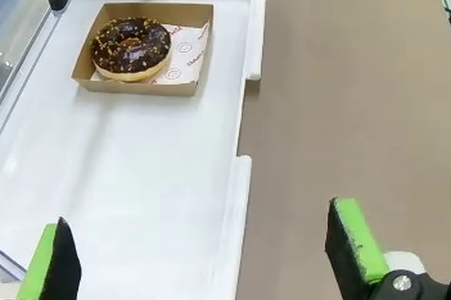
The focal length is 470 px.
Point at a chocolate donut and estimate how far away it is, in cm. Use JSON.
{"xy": [131, 46], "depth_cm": 51.7}
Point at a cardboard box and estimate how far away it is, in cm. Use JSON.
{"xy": [198, 16], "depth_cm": 56.1}
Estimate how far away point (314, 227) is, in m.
0.383
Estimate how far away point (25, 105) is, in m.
0.528
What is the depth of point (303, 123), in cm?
45.9
